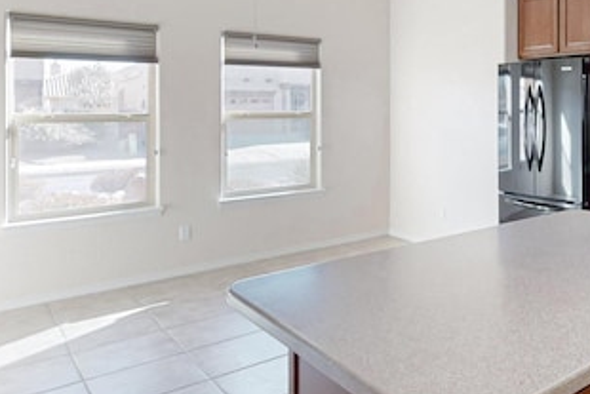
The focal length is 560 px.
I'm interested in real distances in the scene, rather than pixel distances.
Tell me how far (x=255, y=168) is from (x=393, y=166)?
1521 millimetres

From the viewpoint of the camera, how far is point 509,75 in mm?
4266

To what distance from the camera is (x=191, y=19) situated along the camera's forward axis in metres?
4.76

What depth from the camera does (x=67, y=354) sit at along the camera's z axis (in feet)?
11.8

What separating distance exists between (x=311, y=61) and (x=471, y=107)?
160 centimetres

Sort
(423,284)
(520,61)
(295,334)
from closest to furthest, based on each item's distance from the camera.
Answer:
(295,334) < (423,284) < (520,61)

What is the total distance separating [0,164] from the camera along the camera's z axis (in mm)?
4333

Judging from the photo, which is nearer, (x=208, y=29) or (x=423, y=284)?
(x=423, y=284)

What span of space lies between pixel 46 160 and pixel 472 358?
4063mm

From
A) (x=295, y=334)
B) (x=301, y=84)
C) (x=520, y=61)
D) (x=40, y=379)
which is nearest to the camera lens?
(x=295, y=334)

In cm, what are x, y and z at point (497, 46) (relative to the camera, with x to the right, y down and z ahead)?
(175, -130, 448)

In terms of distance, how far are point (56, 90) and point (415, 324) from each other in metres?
3.90

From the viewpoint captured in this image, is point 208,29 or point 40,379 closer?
point 40,379

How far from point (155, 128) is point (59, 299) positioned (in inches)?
56.2

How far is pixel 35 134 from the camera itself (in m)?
4.43

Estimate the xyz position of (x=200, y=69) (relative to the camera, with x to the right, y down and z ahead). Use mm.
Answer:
(-764, -1096, 4856)

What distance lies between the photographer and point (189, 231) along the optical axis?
16.4ft

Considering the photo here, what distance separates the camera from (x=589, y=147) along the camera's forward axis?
374cm

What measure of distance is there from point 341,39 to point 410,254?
4.01m

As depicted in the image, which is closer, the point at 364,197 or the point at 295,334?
the point at 295,334

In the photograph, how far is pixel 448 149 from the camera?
518 cm

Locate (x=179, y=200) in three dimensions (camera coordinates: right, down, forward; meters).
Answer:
(-0.91, 0.01, 4.94)

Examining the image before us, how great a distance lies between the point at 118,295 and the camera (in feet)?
15.1
